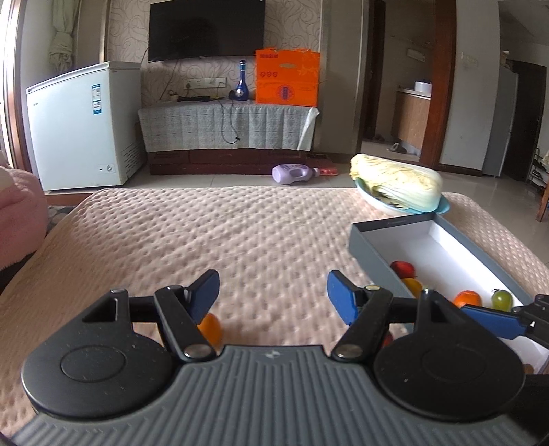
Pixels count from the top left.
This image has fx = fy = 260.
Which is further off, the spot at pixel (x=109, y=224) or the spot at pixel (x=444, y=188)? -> spot at pixel (x=444, y=188)
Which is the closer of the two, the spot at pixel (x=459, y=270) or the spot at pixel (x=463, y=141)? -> spot at pixel (x=459, y=270)
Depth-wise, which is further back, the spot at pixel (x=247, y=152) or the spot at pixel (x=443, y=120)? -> spot at pixel (x=443, y=120)
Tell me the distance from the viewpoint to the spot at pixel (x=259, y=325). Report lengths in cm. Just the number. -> 24
